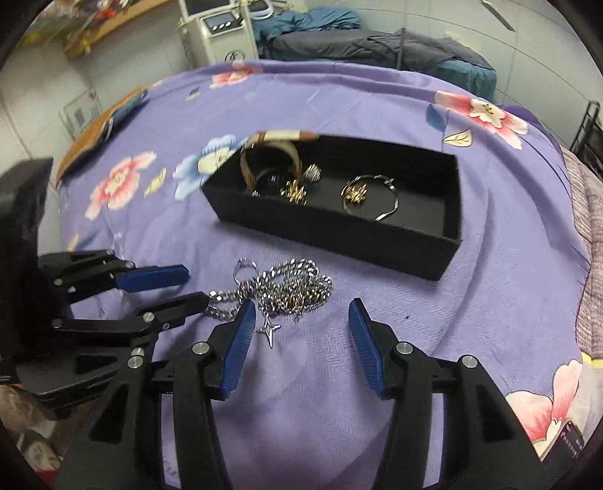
Tell me how far into the scene pixel column 319, row 432 sits, measured from the camera. A rough figure will do. Say it as you would aloud.
nine centimetres
Quick one: depth of pixel column 438, row 293? A rough figure will do. Say it as you would aloud.
thirteen centimetres
What's the 3D distance pixel column 183, row 381 to pixel column 363, row 282? A rough figure will do. Say it as you would aloud.
twelve centimetres
How far back from the lens is pixel column 183, row 381? A rough figure will do. Say it as you would aloud.
six centimetres
